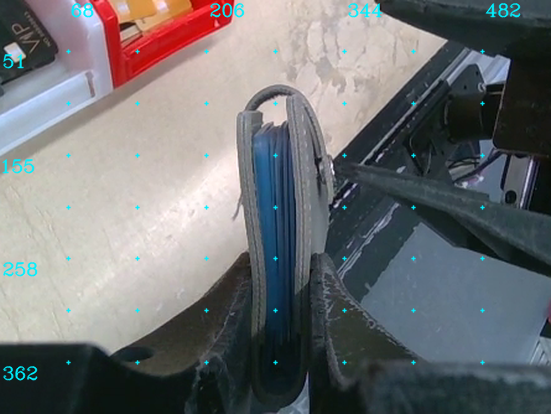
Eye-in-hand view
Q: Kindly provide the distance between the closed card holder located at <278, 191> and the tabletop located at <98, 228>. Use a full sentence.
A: The real-world distance between the closed card holder located at <278, 191> and the tabletop located at <98, 228> is approximately 0.301 m.
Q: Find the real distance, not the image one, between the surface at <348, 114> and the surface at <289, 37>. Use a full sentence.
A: A straight line from the surface at <348, 114> to the surface at <289, 37> would be 0.112 m long.
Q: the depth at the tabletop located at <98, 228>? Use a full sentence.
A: Seen from the camera, the tabletop located at <98, 228> lies at a depth of 0.385 m.
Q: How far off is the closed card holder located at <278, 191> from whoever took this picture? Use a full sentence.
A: The depth of the closed card holder located at <278, 191> is 0.118 m.
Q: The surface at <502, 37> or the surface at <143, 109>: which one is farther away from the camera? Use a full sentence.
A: Given the surface at <502, 37> and the surface at <143, 109>, the farther one from the lens is the surface at <143, 109>.
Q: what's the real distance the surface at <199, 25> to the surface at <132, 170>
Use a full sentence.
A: In the real scene, the surface at <199, 25> and the surface at <132, 170> are separated by 0.128 m, point to point.
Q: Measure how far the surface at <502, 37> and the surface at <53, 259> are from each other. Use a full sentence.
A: The surface at <502, 37> and the surface at <53, 259> are 0.334 m apart.
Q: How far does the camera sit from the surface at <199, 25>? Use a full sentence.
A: Seen from the camera, the surface at <199, 25> lies at a depth of 0.381 m.
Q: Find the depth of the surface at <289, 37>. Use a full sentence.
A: The range from the camera to the surface at <289, 37> is 0.483 m.
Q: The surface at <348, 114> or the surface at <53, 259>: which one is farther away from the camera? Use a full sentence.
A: Comparing the surface at <53, 259> and the surface at <348, 114>, the more distant object is the surface at <348, 114>.
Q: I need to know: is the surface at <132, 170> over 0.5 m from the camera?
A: No.
